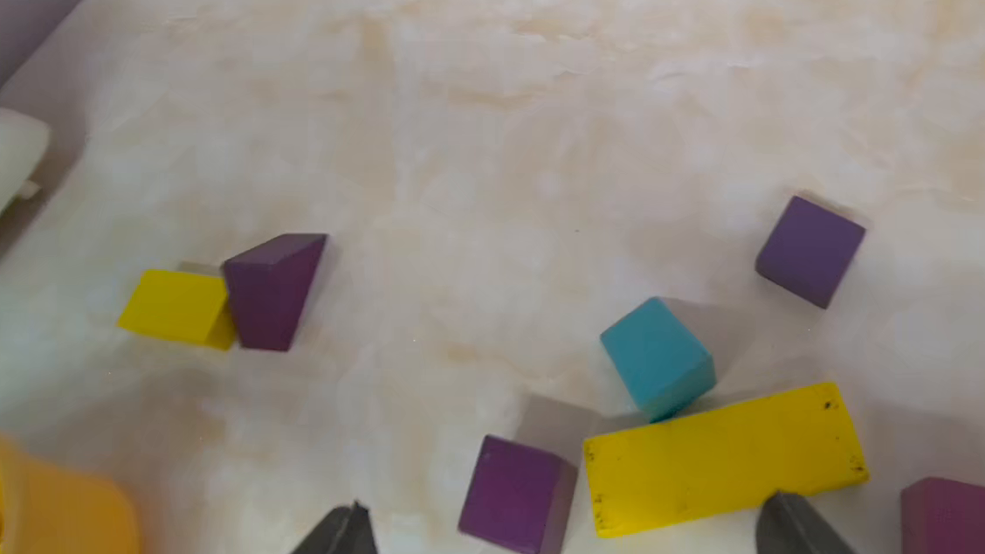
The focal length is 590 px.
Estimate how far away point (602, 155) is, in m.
0.286
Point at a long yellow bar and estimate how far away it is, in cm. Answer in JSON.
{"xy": [706, 464], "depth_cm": 19.8}
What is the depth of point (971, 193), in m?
0.235
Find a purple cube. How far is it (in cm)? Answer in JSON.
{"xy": [514, 515], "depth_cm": 19.1}
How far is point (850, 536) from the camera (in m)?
0.191
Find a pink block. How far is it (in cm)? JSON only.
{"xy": [974, 533], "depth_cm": 16.1}
